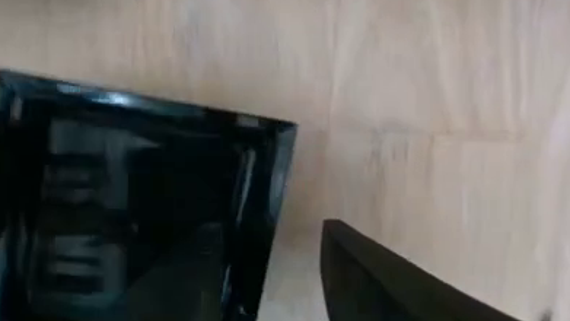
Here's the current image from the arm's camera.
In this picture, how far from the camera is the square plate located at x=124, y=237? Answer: 10.8 centimeters from the camera.
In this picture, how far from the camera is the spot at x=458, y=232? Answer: 12.3 centimeters from the camera.
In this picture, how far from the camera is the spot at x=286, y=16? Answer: 11.1 centimeters from the camera.
